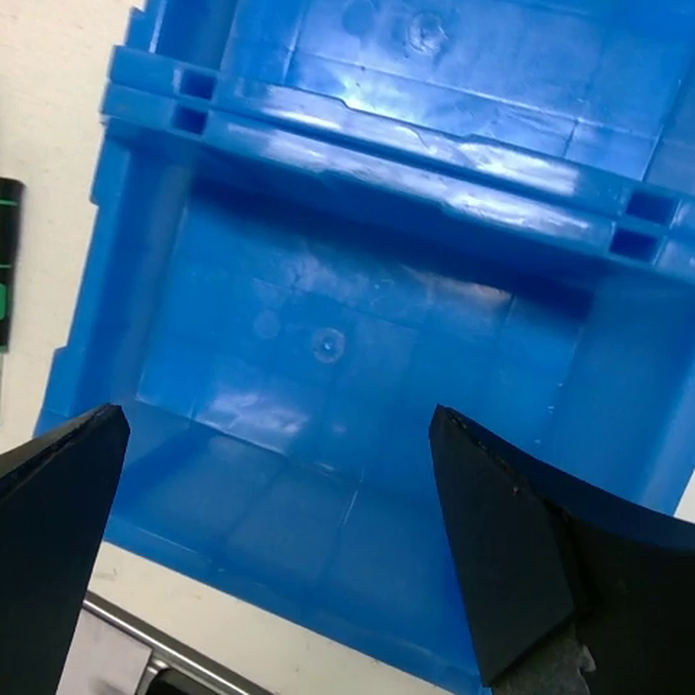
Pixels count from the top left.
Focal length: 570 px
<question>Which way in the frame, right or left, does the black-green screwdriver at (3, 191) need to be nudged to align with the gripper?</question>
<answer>right</answer>
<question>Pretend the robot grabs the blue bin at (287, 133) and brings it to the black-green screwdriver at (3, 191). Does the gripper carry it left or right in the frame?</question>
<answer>left</answer>
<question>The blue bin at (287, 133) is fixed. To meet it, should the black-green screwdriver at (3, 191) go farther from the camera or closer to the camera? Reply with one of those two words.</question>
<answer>closer</answer>
